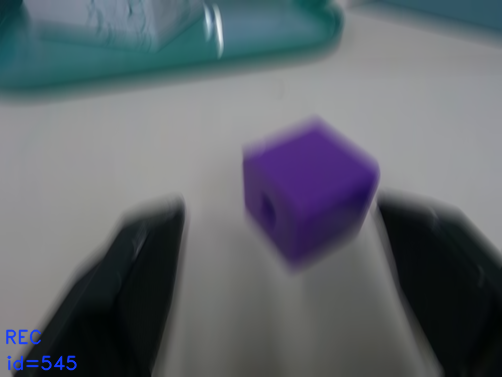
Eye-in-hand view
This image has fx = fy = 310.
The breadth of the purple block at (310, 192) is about 4.1 cm.
